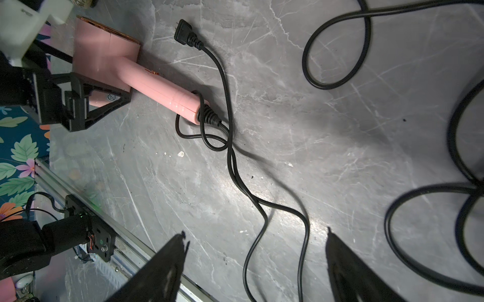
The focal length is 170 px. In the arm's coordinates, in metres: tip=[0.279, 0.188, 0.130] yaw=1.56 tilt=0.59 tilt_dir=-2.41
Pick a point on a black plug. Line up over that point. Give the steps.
Black plug: at (184, 32)
Where the gripper would land: (292, 188)
Gap right in the picture: about -0.151 m
Gap up in the picture: about 0.196 m
Picture right, in the arm's axes = (cos(yaw), sin(yaw)) = (cos(1.56), sin(1.56)) = (0.011, 1.000)
Picture up, in the arm's axes = (-sin(yaw), cos(yaw)) = (-1.000, 0.011)
Move = gap right * picture right + gap up * picture up = -0.151 * (0.011, 1.000) + 0.196 * (-1.000, 0.011) = (-0.198, -0.149) m
New position = tip + move = (0.279, 0.188) + (-0.198, -0.149) = (0.081, 0.039) m
Distance to move = sqrt((-0.198)^2 + (-0.149)^2) = 0.248 m
Lined up before the move (within 0.02 m)? 0.248 >= 0.02, so no
